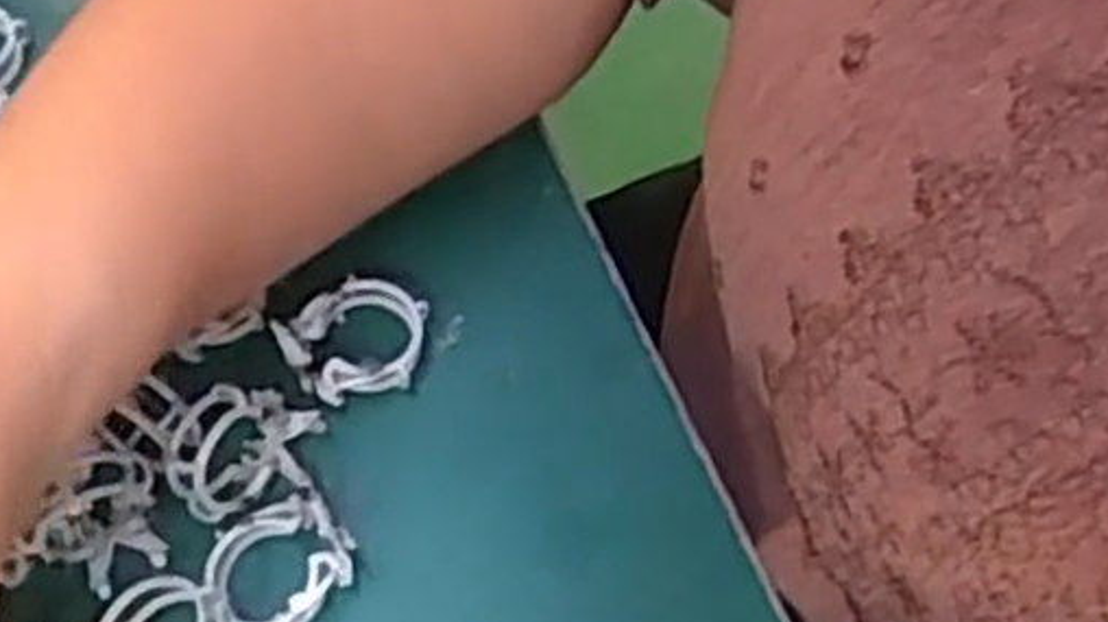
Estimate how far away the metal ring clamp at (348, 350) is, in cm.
31.8
